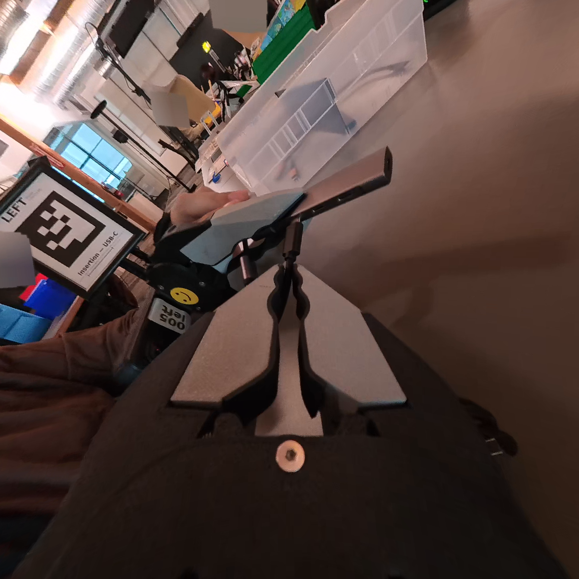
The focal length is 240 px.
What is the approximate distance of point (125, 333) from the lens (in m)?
0.390

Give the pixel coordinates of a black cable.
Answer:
[291,241]

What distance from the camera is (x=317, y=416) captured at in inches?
6.45

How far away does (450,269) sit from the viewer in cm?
16.1

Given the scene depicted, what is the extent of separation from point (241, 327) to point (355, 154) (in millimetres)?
311

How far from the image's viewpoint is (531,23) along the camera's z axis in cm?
23.6

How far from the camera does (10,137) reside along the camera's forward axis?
11.663 feet

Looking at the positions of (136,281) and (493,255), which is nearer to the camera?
(493,255)

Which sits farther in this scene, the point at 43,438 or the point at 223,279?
the point at 43,438

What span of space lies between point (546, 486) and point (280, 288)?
131 mm

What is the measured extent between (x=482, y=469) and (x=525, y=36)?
381mm

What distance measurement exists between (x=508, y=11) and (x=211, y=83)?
4932mm

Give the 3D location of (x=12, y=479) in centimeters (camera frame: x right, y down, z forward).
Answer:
(-25.0, 17.1, 21.9)

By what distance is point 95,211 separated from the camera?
2.257 feet

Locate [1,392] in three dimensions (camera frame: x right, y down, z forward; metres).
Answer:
(-0.334, 0.119, 0.282)

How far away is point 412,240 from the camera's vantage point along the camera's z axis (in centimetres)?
19.1

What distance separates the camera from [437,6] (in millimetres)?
373

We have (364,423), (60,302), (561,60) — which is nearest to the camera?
(364,423)
